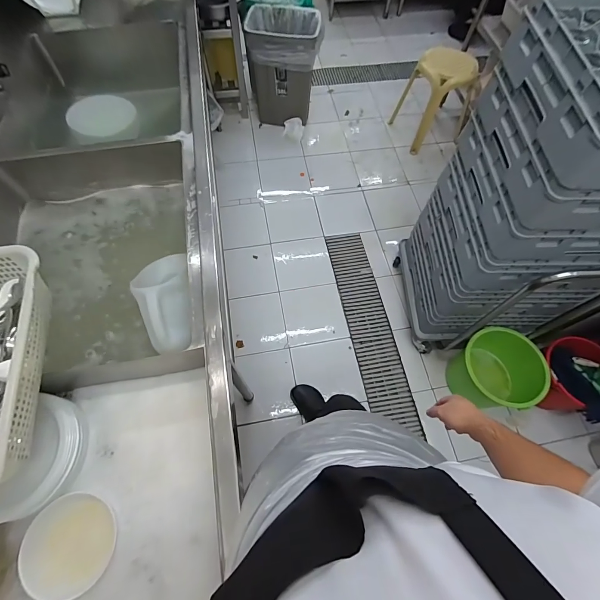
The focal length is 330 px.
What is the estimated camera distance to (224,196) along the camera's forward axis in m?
1.926

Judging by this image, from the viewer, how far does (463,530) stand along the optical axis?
19.5 centimetres

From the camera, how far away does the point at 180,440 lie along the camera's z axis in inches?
27.97

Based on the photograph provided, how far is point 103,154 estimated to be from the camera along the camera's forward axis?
110.2cm

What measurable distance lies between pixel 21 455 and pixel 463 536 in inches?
26.54

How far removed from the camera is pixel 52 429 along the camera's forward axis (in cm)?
66.7

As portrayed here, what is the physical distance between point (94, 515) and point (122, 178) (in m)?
1.035

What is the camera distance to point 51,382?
2.336 feet

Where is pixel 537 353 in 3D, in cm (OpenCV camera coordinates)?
(93.0, 20.9, 127.7)

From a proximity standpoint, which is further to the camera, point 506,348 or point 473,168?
point 506,348

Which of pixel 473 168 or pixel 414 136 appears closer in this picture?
pixel 473 168

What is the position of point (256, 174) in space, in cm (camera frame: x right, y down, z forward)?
(-27.1, -78.1, 202.7)

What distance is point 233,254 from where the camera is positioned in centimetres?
176.5

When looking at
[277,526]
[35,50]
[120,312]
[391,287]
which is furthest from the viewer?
[391,287]

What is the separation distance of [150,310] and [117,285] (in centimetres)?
23.8

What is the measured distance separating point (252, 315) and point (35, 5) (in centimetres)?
137.0

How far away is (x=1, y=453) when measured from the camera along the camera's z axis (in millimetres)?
473

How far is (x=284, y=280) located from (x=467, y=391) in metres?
0.990

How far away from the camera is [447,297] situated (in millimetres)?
1215

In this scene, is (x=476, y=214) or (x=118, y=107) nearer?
(x=476, y=214)

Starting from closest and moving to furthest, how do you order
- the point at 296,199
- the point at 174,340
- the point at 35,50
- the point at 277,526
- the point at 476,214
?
1. the point at 277,526
2. the point at 174,340
3. the point at 476,214
4. the point at 35,50
5. the point at 296,199

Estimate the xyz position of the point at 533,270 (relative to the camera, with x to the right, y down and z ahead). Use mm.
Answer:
(700, -88, 980)

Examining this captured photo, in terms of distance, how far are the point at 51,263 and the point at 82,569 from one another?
0.723m
